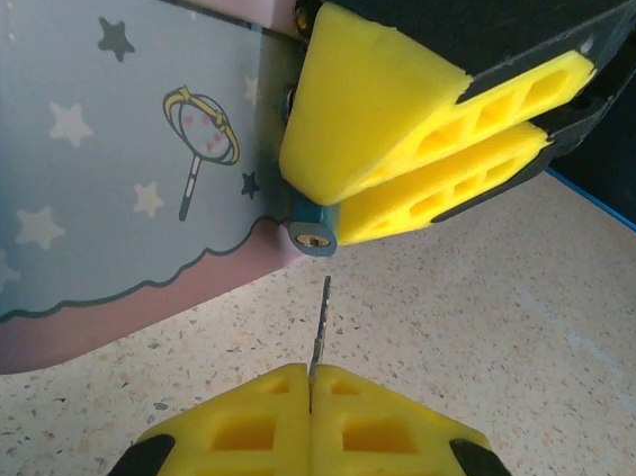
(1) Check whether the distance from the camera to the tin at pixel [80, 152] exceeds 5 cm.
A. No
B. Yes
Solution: B
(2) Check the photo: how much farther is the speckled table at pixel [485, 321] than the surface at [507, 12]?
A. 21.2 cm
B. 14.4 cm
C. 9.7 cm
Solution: A
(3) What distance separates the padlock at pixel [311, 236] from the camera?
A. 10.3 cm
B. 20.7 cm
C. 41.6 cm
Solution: A
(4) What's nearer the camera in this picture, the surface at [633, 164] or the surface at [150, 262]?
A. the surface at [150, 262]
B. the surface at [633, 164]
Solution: A
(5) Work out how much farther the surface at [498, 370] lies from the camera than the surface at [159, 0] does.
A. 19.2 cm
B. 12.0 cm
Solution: A
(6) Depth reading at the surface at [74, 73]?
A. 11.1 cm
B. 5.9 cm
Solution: B
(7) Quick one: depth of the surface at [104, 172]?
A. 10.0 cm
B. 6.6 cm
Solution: B
